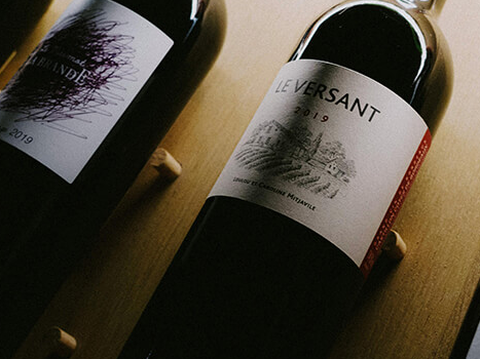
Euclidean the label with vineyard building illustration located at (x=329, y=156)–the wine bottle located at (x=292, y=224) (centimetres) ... 3.3
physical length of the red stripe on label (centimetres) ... 7.3
